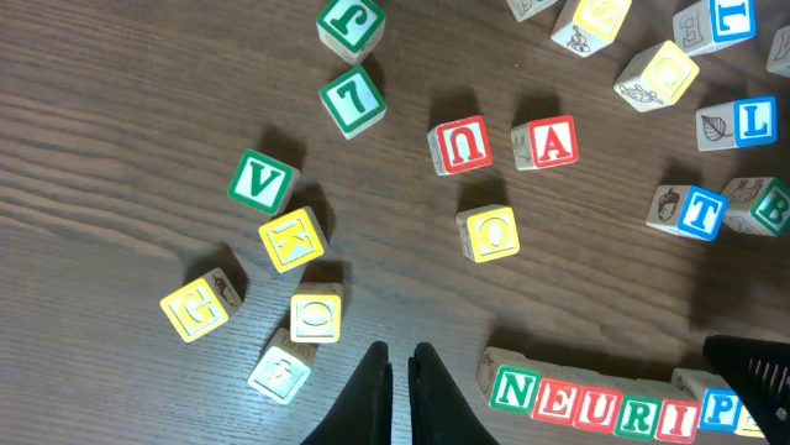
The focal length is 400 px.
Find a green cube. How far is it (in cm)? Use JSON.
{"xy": [264, 179], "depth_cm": 23.2}
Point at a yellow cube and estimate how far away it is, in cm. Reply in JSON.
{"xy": [291, 235], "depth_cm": 23.6}
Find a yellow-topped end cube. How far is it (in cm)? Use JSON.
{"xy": [486, 223], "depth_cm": 24.8}
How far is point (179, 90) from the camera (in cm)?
25.1
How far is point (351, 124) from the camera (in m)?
0.234
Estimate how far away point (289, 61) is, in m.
0.256
